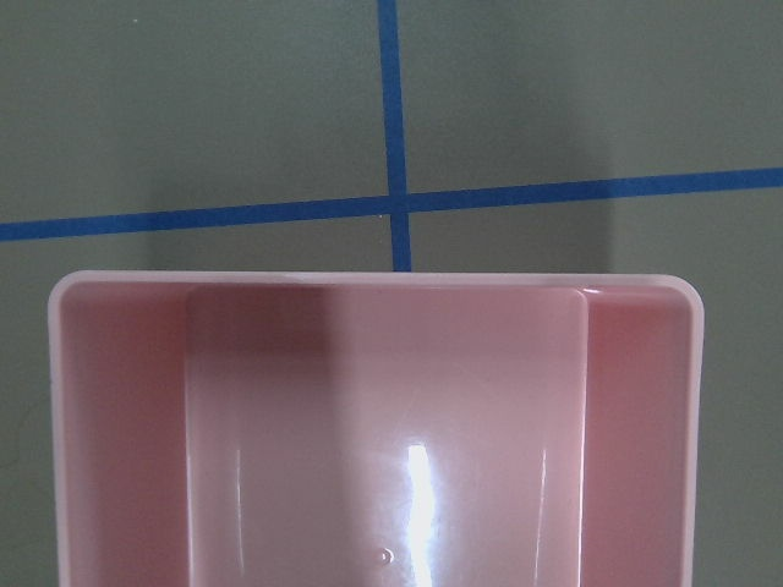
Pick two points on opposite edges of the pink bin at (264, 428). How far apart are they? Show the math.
Actual size ≈ 24.5 cm
Edge pixels: (54, 429), (696, 429)
Size in the image = 696 − 54 = 642 px
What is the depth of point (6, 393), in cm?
32.6
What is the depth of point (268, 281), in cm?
21.1
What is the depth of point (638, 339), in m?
0.253
